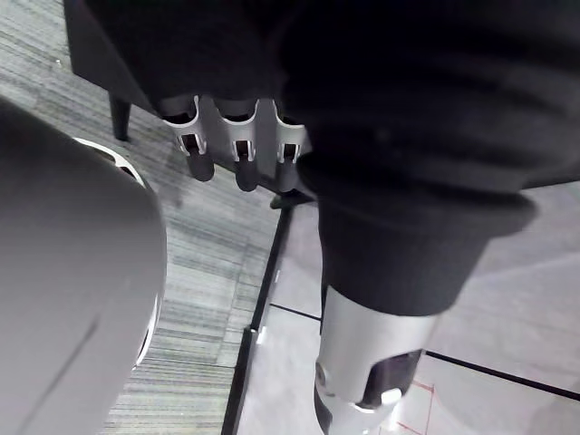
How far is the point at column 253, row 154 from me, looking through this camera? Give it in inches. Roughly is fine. approx. 5in
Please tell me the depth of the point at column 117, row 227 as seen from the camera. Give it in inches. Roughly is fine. approx. 4in
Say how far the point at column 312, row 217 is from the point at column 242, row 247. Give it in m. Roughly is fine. approx. 0.20m
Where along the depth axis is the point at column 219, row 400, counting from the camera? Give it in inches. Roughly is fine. approx. 26in
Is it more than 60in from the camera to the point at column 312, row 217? no
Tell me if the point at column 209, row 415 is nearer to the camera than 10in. no
